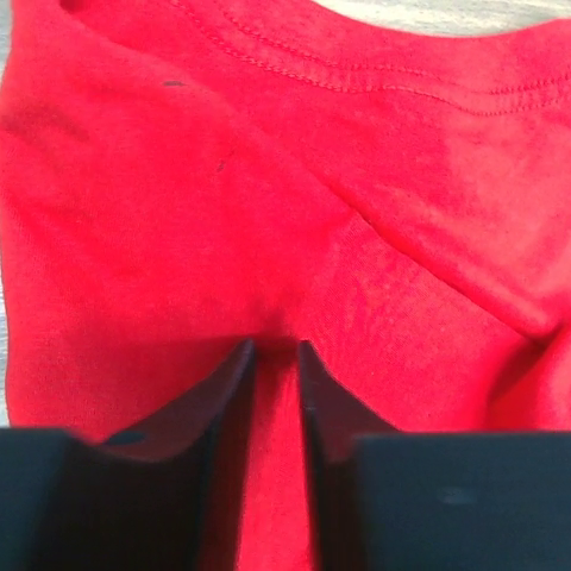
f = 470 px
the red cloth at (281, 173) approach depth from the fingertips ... 4.1 cm
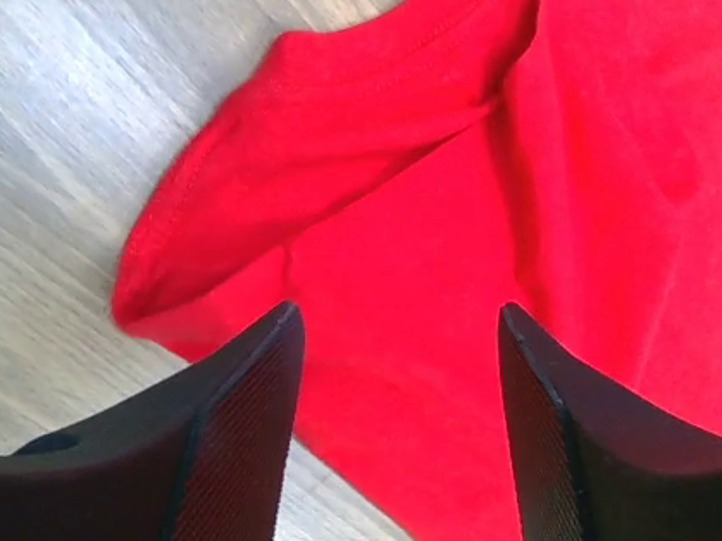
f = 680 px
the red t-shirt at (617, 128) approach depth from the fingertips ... 14.9 cm
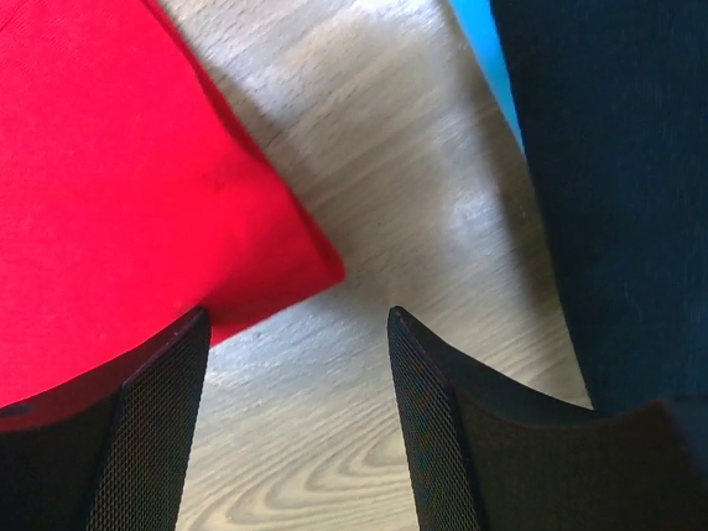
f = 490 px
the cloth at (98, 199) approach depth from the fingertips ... 3.0 cm
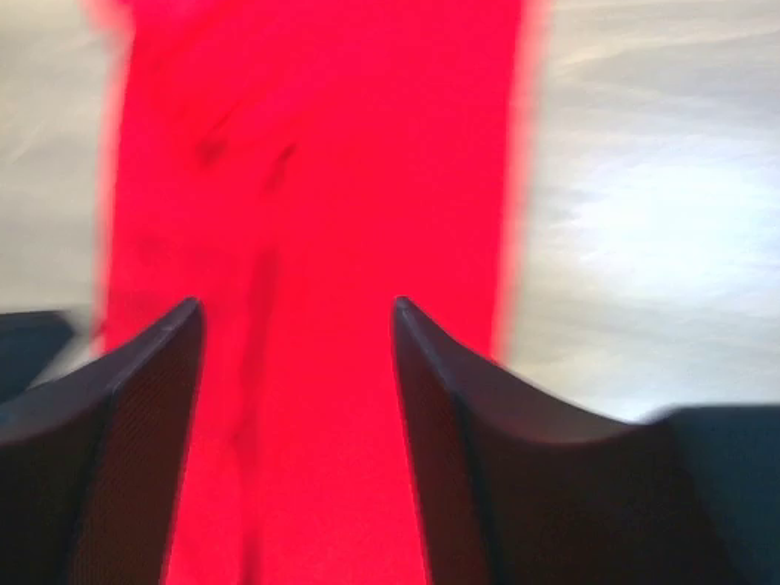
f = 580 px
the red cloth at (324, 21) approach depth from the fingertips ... 21.3 cm
